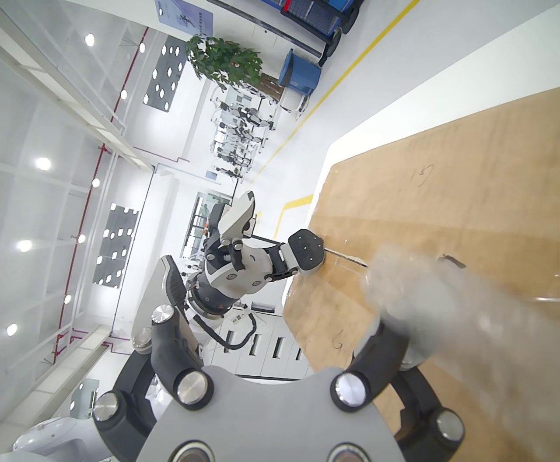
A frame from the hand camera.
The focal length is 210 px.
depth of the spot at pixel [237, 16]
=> The camera is 221.8 cm from the spot at pixel [237, 16].
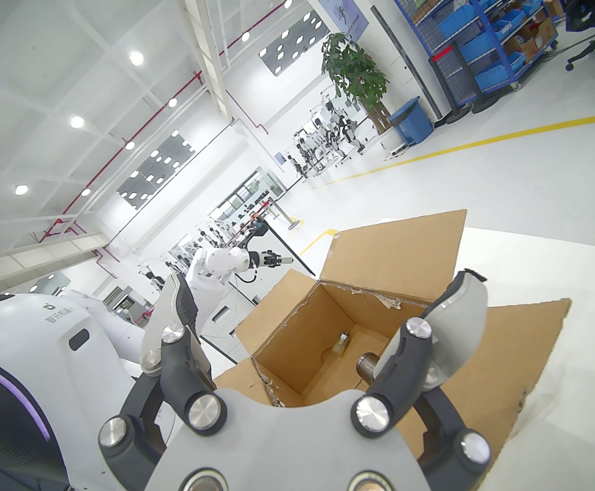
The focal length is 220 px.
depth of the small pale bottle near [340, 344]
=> The camera is 52.6 cm from the small pale bottle near [340, 344].
